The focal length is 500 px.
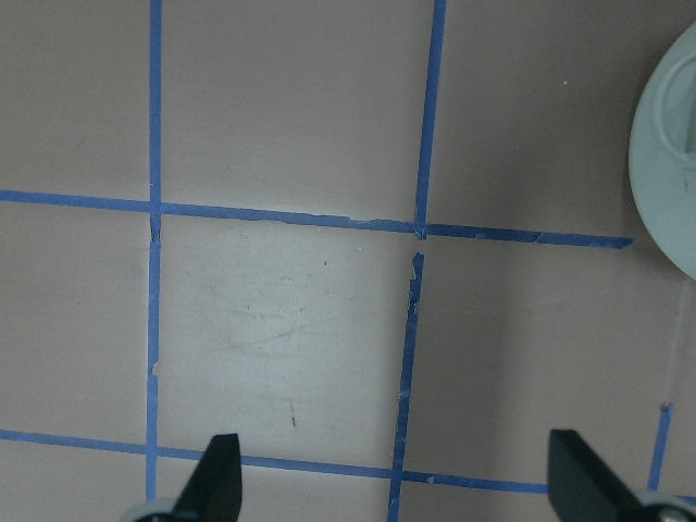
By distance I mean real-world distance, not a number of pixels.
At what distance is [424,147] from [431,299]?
0.135 meters

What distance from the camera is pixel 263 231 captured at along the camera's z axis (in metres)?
0.454

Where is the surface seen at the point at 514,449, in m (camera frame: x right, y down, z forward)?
(0.153, 0.179, 0.475)

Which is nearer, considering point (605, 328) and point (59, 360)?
point (605, 328)

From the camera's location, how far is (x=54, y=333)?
18.93 inches

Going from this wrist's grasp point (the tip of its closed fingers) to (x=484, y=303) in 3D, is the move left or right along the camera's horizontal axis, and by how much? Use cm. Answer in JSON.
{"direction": "right", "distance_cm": 10.7}

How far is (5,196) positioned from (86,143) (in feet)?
0.307

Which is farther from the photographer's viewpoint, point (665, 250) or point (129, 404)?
point (129, 404)

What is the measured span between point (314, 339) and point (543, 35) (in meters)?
0.327

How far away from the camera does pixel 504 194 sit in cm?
43.7

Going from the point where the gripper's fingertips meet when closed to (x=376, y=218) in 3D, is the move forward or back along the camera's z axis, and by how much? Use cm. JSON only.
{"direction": "forward", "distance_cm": 28.6}

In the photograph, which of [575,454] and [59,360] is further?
[59,360]

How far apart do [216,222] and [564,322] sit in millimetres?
327

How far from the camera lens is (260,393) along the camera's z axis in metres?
0.480

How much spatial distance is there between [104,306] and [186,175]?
14.8 cm

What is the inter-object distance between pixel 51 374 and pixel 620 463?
1.807 feet

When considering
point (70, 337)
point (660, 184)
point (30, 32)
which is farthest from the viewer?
point (70, 337)

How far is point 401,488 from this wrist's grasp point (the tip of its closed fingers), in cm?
36.8

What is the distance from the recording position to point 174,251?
461mm

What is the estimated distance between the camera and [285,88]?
432 mm

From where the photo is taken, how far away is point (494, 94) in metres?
0.423

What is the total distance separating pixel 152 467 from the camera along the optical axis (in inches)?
19.64

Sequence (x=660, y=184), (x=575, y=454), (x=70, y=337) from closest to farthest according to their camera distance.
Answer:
(x=575, y=454)
(x=660, y=184)
(x=70, y=337)

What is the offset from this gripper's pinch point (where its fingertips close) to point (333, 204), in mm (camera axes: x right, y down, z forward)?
(-29, -107, 286)

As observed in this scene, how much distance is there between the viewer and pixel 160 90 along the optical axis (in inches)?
17.24

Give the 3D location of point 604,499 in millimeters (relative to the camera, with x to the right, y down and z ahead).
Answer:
(56, 54, 112)

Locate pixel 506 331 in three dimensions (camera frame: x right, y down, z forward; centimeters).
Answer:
(13.9, 6.5, 45.7)
